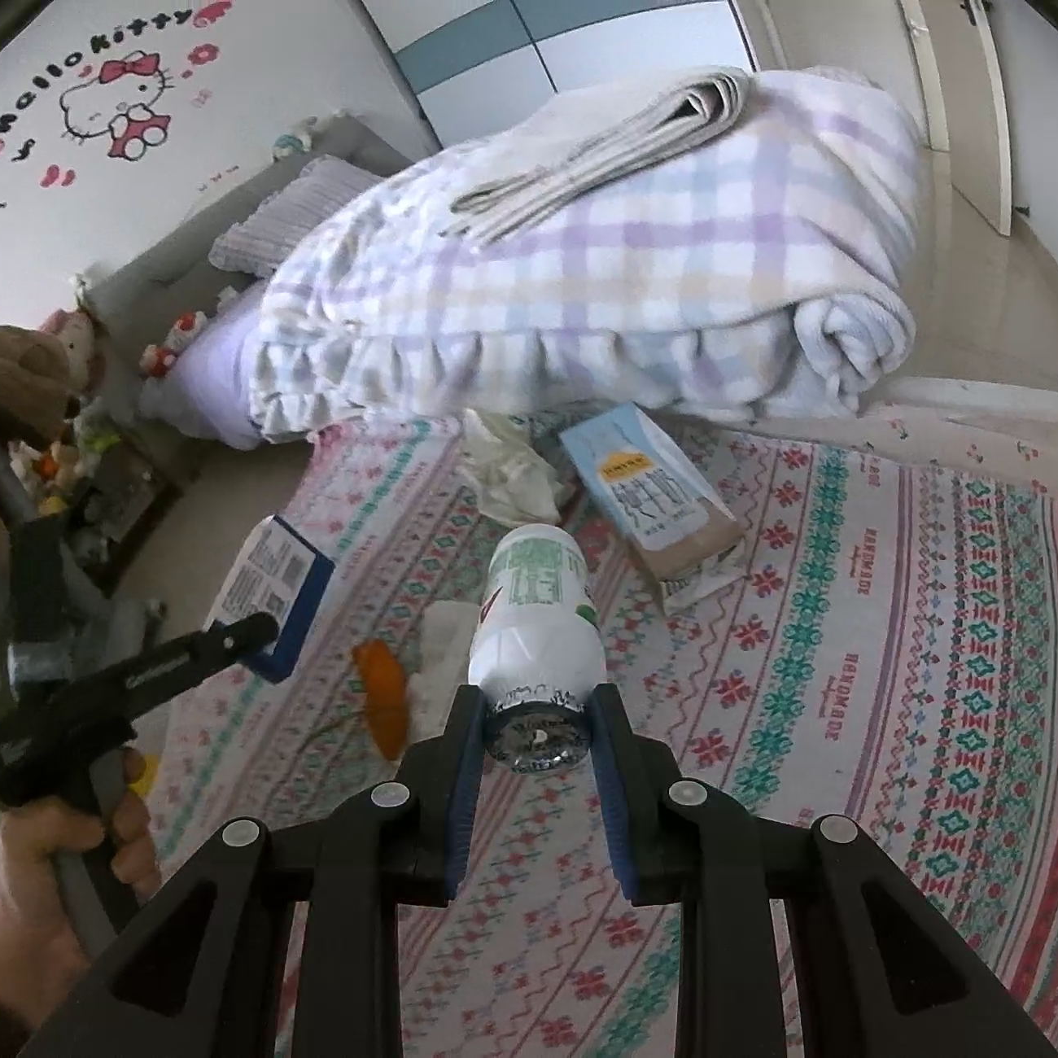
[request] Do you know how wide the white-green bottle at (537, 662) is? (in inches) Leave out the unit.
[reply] 1.4
